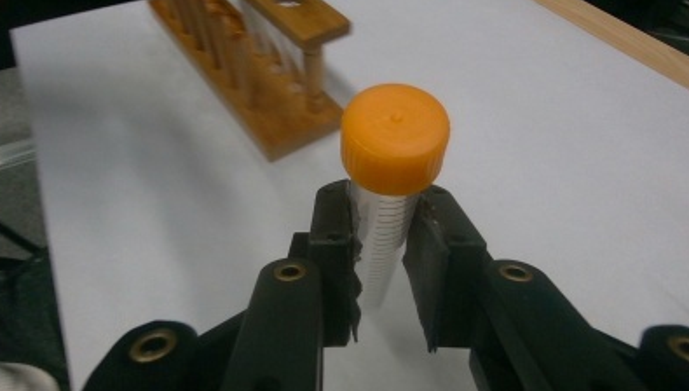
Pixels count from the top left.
Prompt: I'm trying to figure out if the point at 557,349 or the point at 149,135 is closer to the camera. Which?
Response: The point at 557,349.

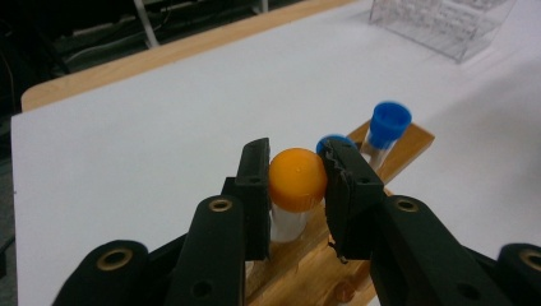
Prompt: I'm trying to figure out if the point at 387,139 or the point at 255,232 is closer to the camera. Which?
Response: The point at 255,232.

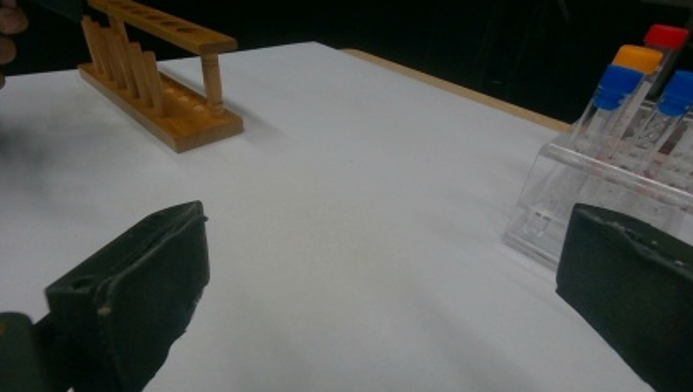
Prompt: I'm trying to figure out if the point at 354,290 or the point at 576,33 is closer to the camera. Which?
Response: The point at 354,290.

